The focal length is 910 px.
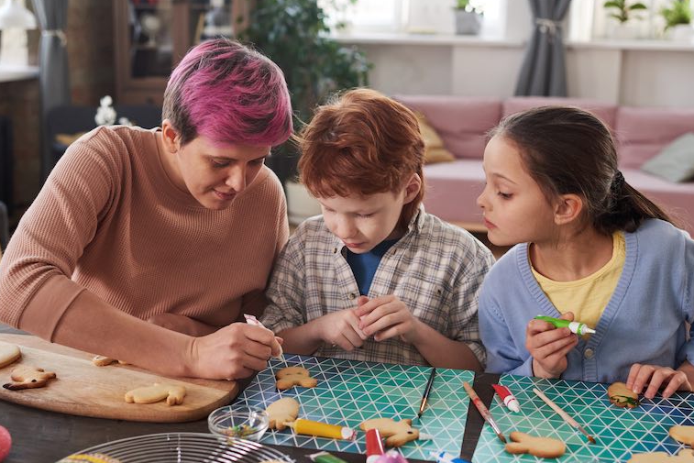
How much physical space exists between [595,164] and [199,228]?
0.78m

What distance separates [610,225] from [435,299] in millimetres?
378

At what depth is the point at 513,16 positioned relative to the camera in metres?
6.42

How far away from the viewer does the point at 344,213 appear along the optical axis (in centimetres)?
168

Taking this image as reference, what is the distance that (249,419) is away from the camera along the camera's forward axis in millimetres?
1309

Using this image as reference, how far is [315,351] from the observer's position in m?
1.82

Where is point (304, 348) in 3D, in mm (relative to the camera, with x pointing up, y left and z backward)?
(-230, 83, -1779)

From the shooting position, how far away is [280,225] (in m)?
1.94

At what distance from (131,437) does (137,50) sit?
540 centimetres

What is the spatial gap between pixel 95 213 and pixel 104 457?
60 centimetres

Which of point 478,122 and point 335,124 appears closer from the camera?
point 335,124

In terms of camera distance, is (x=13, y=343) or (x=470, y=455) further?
(x=13, y=343)

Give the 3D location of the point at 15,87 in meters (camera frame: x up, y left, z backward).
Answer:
(0.94, 2.17, -5.95)

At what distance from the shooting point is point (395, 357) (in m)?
1.86

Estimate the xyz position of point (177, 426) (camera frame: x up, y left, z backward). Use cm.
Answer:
(-28, 25, -132)

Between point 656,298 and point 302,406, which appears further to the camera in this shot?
point 656,298

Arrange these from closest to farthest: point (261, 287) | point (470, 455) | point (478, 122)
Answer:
point (470, 455), point (261, 287), point (478, 122)

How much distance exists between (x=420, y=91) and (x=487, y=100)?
2.88 ft

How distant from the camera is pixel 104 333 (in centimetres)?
148

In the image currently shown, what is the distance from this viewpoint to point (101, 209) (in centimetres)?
169

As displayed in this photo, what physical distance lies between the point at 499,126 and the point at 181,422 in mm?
841

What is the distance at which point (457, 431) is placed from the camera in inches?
51.1

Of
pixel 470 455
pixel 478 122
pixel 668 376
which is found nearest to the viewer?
pixel 470 455
